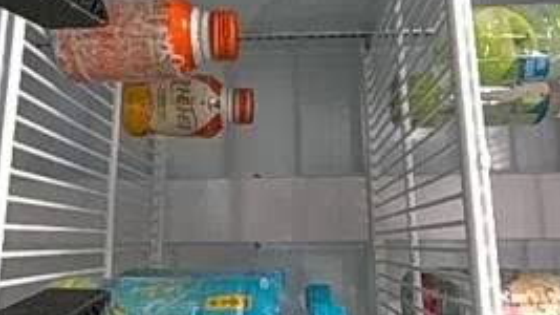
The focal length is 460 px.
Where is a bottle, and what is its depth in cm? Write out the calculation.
Position in the image: (162, 34)
Edge pixels: (55, 37), (238, 37)
Span in pixels = 238 - 55 = 183 px
Real span ≈ 12.9 cm
Distance = focal length * real span / span in pixels = 460 * 12.9 / 183 = 32.4 cm
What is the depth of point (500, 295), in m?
0.250
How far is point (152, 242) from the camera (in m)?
0.580
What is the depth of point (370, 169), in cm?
58.9
